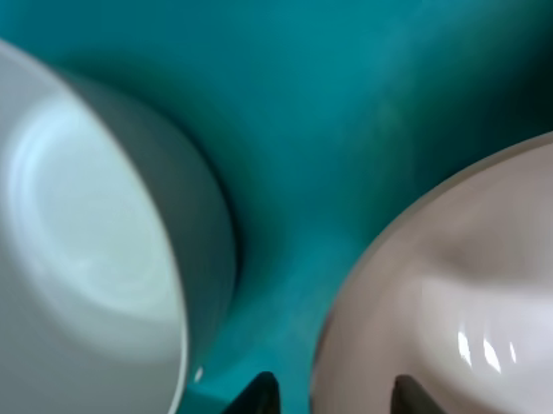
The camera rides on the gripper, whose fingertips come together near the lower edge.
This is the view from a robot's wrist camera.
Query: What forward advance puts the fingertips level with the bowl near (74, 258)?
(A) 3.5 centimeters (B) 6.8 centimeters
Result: B
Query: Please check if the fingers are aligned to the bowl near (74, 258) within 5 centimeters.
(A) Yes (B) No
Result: B
